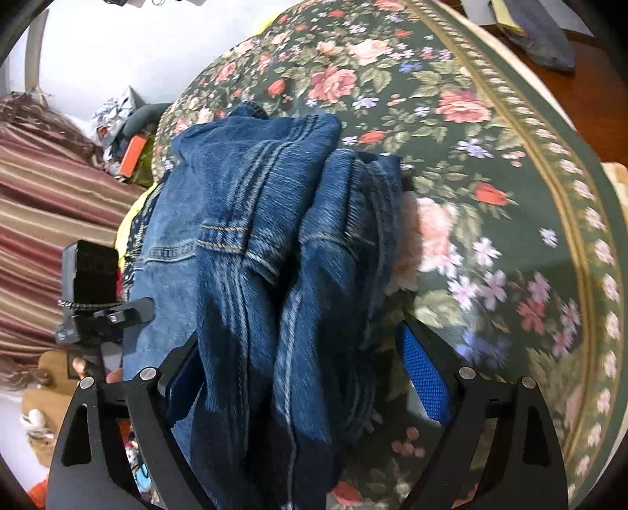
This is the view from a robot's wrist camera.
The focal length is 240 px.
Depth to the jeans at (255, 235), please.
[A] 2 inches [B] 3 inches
B
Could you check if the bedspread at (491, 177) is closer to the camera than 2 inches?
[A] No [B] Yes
A
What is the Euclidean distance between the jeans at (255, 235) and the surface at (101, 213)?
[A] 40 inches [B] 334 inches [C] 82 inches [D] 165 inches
C
